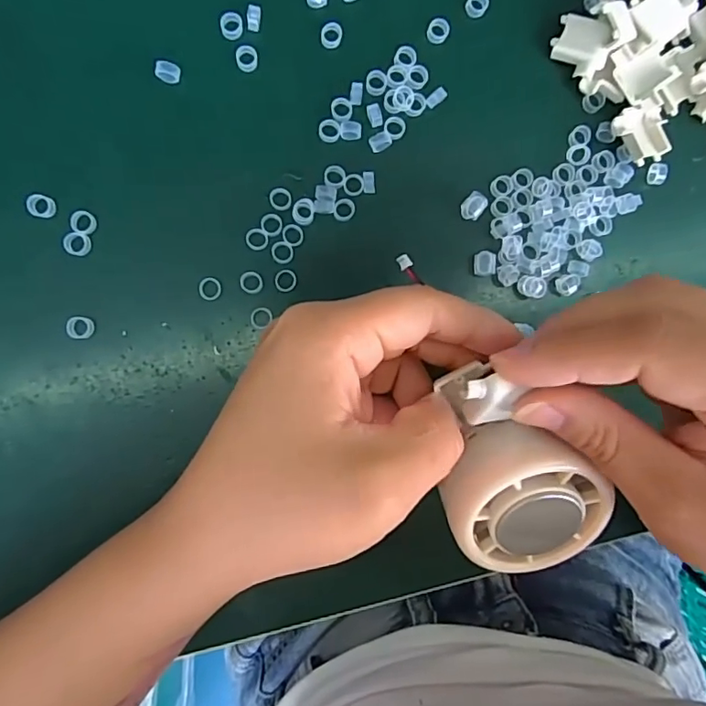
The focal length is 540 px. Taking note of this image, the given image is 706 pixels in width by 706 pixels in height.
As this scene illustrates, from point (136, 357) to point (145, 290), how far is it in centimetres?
2.8

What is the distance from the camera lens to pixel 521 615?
11.48 inches

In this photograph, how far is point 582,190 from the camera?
9.42 inches

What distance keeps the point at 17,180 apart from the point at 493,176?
0.197 metres

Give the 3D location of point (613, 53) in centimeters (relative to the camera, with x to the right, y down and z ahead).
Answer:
(11.4, -13.2, 22.9)

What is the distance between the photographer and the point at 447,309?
0.552 feet

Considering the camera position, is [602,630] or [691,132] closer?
[691,132]

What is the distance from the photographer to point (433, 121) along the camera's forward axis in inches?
9.10

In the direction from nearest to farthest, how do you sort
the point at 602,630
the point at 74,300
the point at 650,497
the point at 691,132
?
the point at 650,497 → the point at 74,300 → the point at 691,132 → the point at 602,630

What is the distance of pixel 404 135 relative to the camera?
0.231 metres

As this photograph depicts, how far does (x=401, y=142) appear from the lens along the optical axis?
9.10 inches

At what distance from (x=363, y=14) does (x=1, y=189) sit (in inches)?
6.50

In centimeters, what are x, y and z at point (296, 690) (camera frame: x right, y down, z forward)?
(-3.1, 18.5, 30.3)

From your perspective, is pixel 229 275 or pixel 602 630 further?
pixel 602 630

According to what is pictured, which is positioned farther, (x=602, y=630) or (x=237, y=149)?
(x=602, y=630)

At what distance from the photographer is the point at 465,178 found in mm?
235

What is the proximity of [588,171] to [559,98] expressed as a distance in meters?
0.035

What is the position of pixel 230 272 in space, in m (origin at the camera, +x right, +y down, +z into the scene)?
(-0.051, -0.034, 0.225)

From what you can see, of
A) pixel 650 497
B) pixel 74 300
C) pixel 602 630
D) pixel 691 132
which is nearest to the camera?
pixel 650 497

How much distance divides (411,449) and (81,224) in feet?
0.538

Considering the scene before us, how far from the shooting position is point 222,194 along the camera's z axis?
22.4cm

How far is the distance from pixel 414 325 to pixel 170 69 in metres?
0.152

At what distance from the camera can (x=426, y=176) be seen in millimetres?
234
